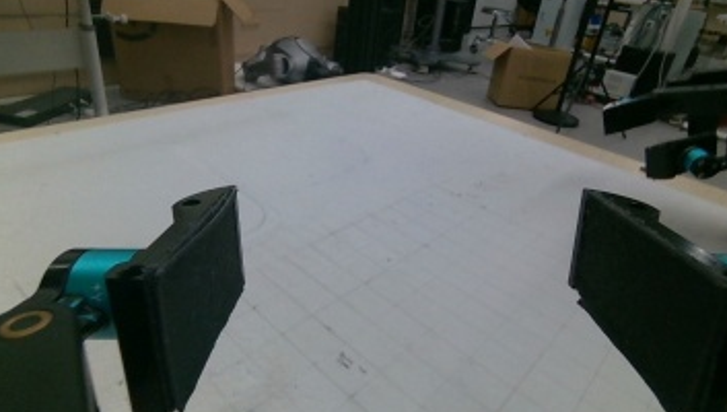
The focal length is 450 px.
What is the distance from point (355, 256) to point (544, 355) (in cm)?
11.9

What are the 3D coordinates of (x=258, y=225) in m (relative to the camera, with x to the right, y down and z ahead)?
(-0.070, 0.013, 0.299)

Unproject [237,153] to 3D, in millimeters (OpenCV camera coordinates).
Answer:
(-110, -46, 390)

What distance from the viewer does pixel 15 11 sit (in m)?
1.690

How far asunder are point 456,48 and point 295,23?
5.390 feet

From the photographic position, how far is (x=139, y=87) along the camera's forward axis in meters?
2.223

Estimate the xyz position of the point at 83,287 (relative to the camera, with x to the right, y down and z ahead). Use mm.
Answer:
(-47, 14, 75)

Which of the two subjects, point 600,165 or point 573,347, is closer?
point 573,347

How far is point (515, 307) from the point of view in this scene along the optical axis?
10.03 inches

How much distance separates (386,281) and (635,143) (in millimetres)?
2630

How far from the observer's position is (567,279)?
283mm

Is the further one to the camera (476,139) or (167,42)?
(167,42)

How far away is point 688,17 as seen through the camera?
9.501ft

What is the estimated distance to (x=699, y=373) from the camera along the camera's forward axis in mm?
67

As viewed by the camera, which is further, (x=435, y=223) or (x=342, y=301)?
(x=435, y=223)

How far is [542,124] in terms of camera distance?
2.590 meters

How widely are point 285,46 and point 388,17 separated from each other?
1.178 meters

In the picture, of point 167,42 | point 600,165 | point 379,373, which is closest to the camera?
point 379,373

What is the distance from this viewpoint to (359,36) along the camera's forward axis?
6.532ft

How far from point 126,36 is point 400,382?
7.742 ft

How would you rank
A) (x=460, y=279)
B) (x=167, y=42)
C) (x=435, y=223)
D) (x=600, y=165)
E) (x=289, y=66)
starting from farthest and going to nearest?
(x=289, y=66) → (x=167, y=42) → (x=600, y=165) → (x=435, y=223) → (x=460, y=279)

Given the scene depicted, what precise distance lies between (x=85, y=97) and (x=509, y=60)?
231.7 cm

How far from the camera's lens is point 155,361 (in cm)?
6.8
